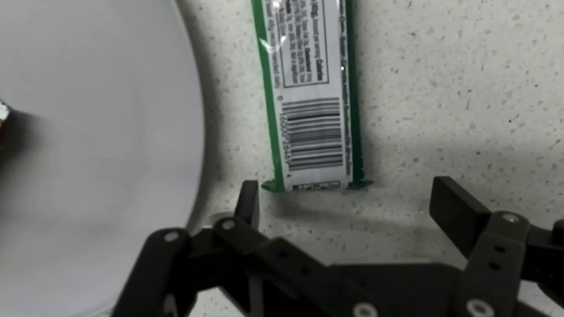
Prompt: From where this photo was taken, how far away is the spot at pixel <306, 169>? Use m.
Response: 0.148m

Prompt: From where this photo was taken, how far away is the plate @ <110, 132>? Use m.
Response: 0.164m

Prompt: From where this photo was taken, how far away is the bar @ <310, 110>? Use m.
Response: 0.139m

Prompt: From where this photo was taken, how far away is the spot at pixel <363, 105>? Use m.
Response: 0.160m

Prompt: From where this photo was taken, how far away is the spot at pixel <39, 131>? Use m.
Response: 0.164m

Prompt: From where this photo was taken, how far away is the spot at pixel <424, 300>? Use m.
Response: 0.080m

